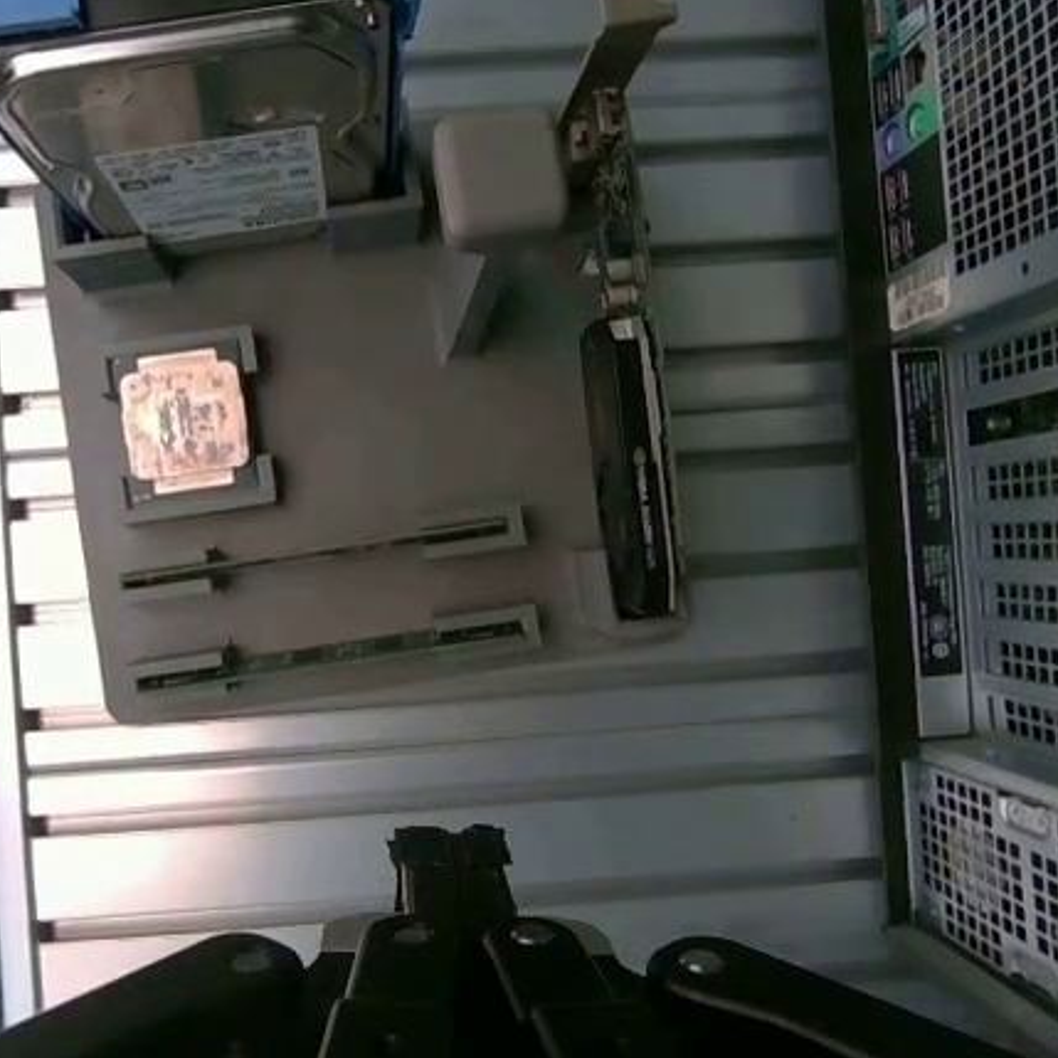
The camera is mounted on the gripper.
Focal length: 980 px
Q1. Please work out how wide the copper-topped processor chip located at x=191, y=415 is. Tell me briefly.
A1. I'd say 4 centimeters.

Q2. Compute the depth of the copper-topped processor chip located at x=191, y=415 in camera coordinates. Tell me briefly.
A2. Its depth is about 35 centimeters.

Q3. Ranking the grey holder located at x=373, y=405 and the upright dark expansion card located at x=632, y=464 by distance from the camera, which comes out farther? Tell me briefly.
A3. the grey holder

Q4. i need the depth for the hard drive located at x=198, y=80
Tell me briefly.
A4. Approximately 23 centimeters.

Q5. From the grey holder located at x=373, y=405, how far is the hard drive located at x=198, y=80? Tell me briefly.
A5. Roughly 15 centimeters in a straight line.

